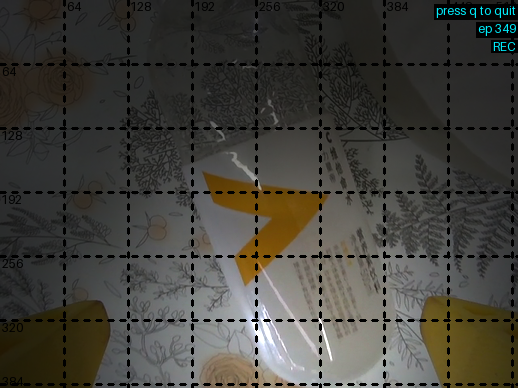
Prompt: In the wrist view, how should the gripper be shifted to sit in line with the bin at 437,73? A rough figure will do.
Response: Slide 9 cm right and 6 cm up.

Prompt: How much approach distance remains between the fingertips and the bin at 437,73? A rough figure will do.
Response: About 10 cm.

